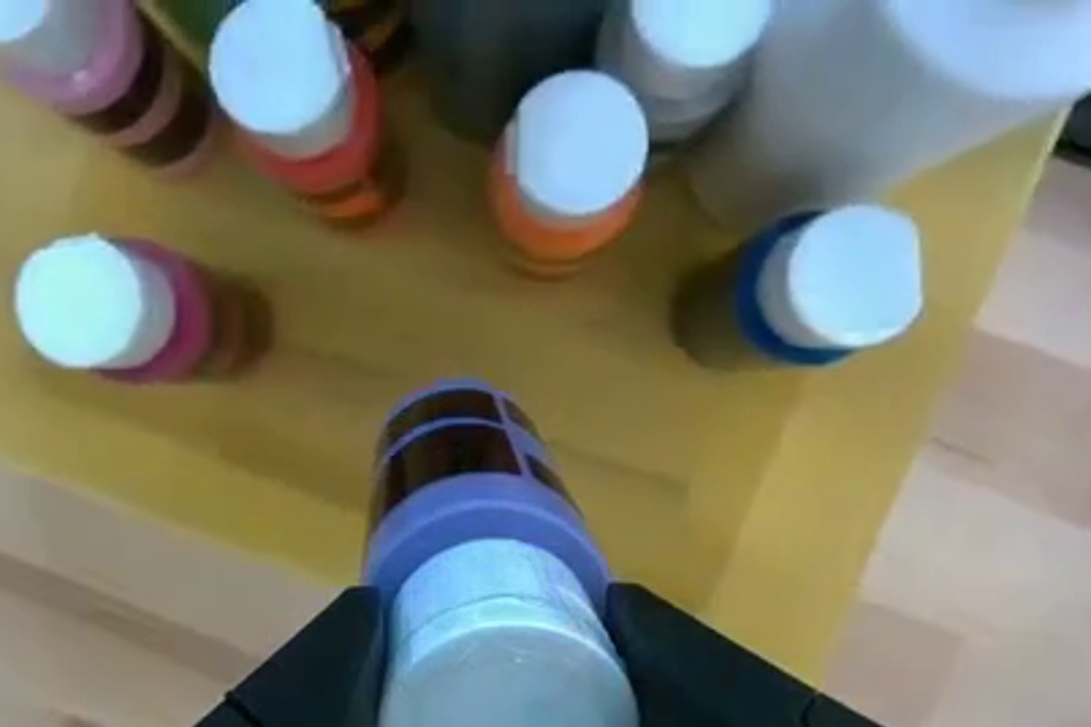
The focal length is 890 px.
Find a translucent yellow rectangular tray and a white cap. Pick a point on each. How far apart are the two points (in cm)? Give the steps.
Translucent yellow rectangular tray: pixel (734, 470), depth ≈ 27.0 cm
White cap: pixel (508, 714), depth ≈ 8.8 cm
Gap across the image ≈ 8.9 cm
Depth gap = 27.0 - 8.8 = 18.2 cm
Distance = √(gap across the image² + depth gap²) = √(8.9² + 18.2²) = 20.3 cm
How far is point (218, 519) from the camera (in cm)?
28.5
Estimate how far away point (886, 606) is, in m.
0.27
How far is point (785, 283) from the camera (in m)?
0.17
